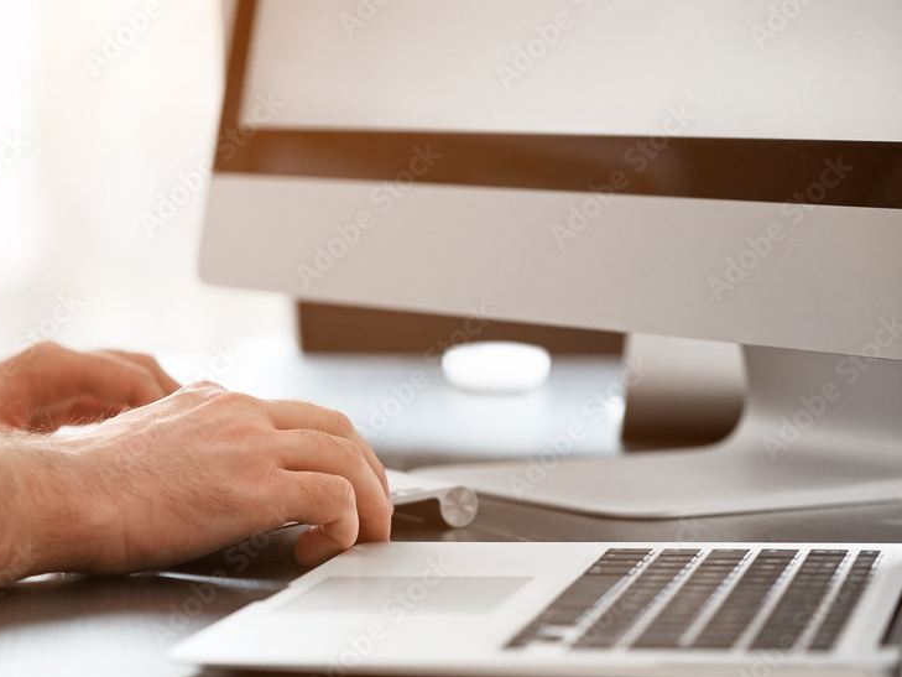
How far do you reckon the laptop trackpad at (408, 594) is from the laptop keyboard at (708, 600) (millimeters)? Just the number.
Answer: 92
If I'm looking through this camera, how far away is the laptop keyboard at (708, 600) (millimeters)? Just the number.
Answer: 489
What is the distance between the camera and the laptop trackpad at (408, 594) (millimeters)? Just the number.
Answer: 523
